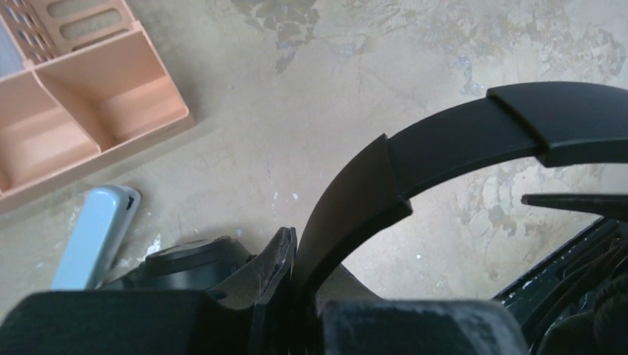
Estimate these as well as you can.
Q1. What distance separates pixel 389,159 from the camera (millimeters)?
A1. around 66 millimetres

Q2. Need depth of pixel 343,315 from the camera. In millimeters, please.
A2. around 32 millimetres

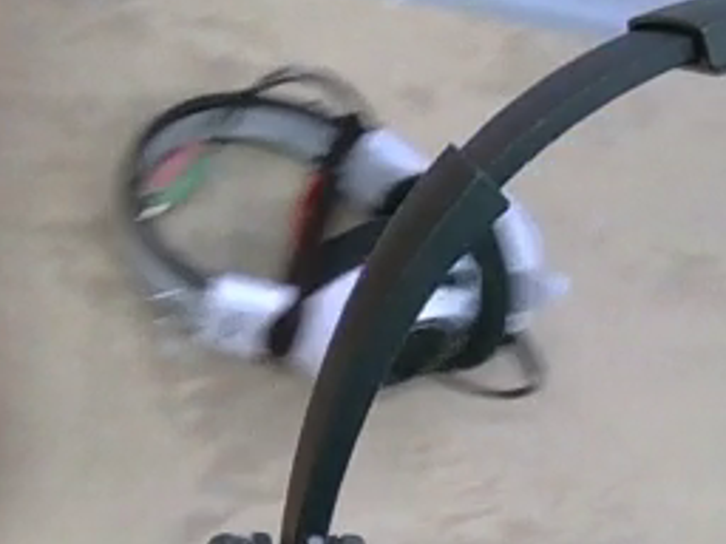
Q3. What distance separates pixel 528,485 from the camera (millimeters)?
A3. around 665 millimetres

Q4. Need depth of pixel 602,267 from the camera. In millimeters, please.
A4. around 759 millimetres

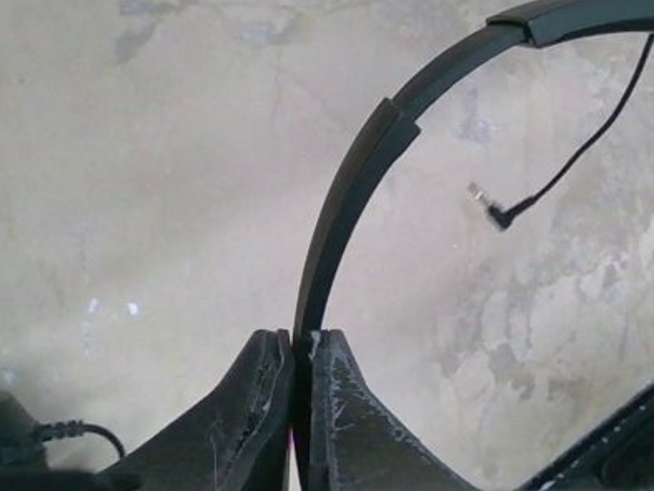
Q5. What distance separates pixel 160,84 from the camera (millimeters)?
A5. around 420 millimetres

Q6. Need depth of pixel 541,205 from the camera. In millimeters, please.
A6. around 543 millimetres

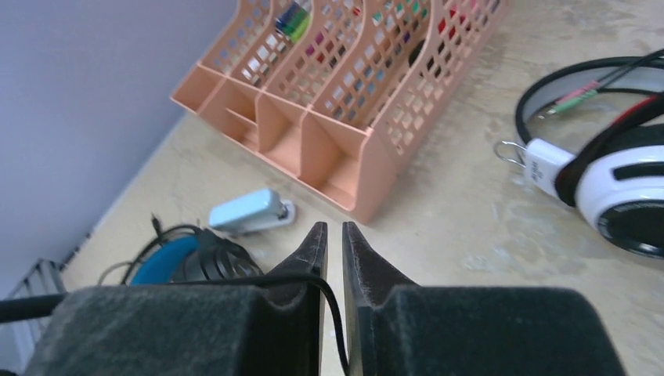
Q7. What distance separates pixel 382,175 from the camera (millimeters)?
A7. around 345 millimetres

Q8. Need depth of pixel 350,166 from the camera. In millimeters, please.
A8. around 403 millimetres

